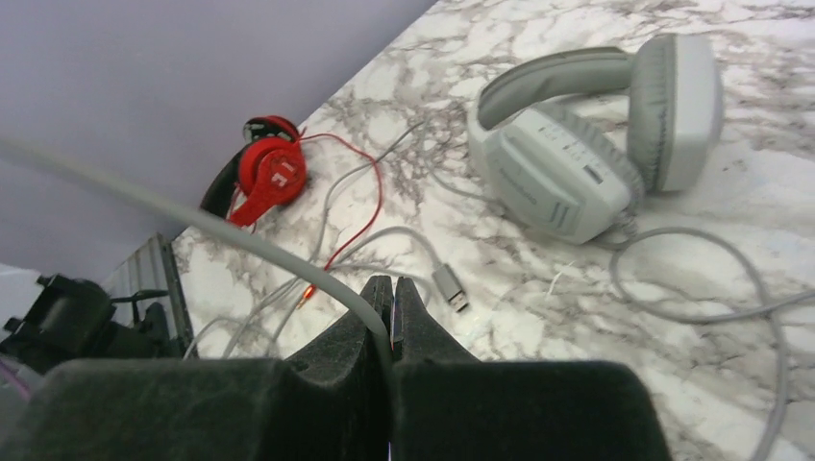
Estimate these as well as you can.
1. If the ear cup seen at [652, 106] and the red-and-black headphones seen at [264, 170] were towed in a line straight toward the camera, would the red-and-black headphones seen at [264, 170] be in front?
No
2. Seen by the camera, which item is not farther left, the red-and-black headphones seen at [264, 170] or the light grey headphones seen at [564, 180]?
The light grey headphones
3. With y measured downward from the top of the image, whose center has the higher y number, the ear cup seen at [652, 106] or the light grey headphones seen at [564, 180]?
The light grey headphones
4. Is a right pan the correct fix for the ear cup seen at [652, 106] being off-centre?
Yes
5. Should a gripper that must stay clear of the red-and-black headphones seen at [264, 170] avoid moving left from the ear cup seen at [652, 106], as seen by the camera?
Yes
